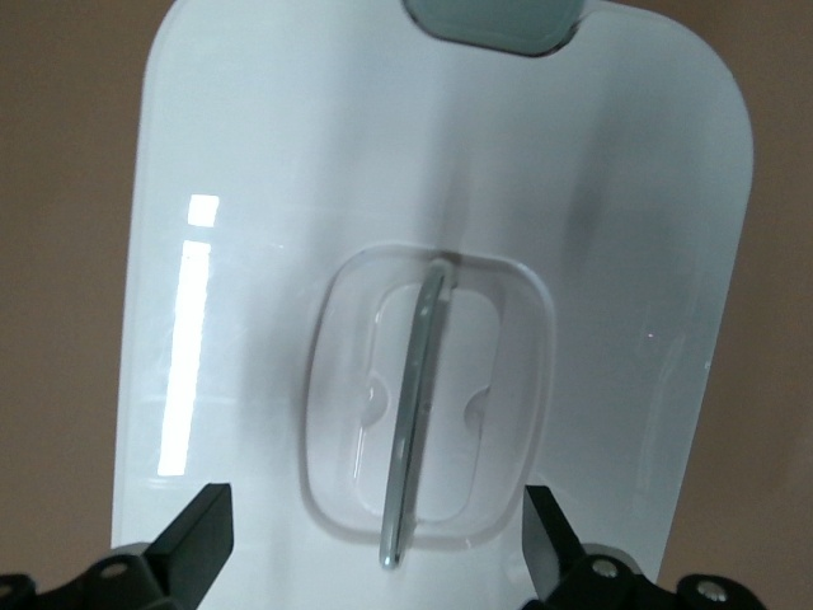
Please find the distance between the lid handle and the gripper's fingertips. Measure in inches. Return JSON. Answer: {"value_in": 1.7}
